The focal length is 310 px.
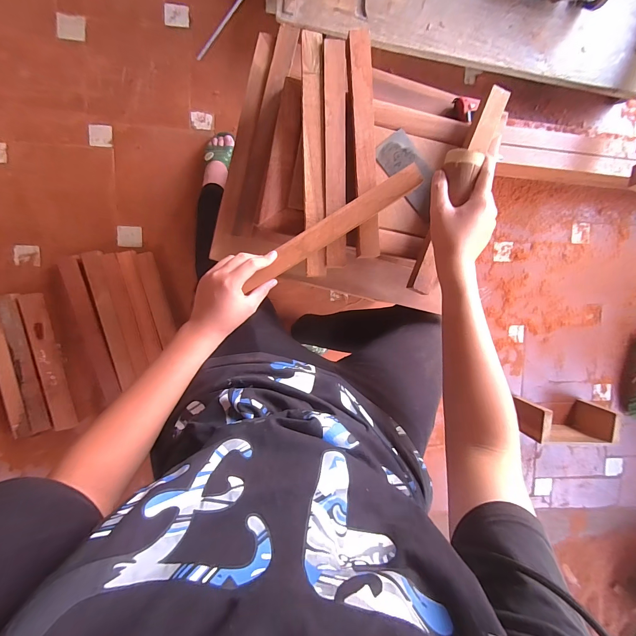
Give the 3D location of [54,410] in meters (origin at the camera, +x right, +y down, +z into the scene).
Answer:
(-0.828, 0.291, 0.991)

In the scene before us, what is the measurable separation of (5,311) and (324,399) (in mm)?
1129

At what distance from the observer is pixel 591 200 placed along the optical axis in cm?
117.2

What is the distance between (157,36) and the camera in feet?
3.276

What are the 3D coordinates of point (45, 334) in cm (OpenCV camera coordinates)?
(-84.1, 5.1, 97.1)

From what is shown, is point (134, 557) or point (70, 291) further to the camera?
point (70, 291)

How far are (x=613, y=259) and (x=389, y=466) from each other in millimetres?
1393

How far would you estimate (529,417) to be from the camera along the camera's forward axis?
108.8 centimetres

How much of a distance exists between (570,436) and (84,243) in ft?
5.790

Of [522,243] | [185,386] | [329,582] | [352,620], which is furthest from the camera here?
[522,243]

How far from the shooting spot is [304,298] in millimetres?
1057

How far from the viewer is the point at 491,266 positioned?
114.3 cm

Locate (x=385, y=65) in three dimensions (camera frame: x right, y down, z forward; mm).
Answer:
(241, -897, 1118)

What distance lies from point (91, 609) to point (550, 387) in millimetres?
1448

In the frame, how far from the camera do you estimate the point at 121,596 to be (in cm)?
18.3

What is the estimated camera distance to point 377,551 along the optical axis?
0.252 metres

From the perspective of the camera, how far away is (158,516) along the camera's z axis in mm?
220

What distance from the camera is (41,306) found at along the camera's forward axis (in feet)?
3.207

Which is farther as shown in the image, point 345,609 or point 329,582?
point 329,582

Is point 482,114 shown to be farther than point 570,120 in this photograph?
No

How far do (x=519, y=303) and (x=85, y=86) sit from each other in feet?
5.350

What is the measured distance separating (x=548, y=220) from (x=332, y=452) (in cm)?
129.2

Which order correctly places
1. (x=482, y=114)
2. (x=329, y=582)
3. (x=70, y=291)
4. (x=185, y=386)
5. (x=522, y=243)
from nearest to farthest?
(x=329, y=582) < (x=185, y=386) < (x=482, y=114) < (x=70, y=291) < (x=522, y=243)
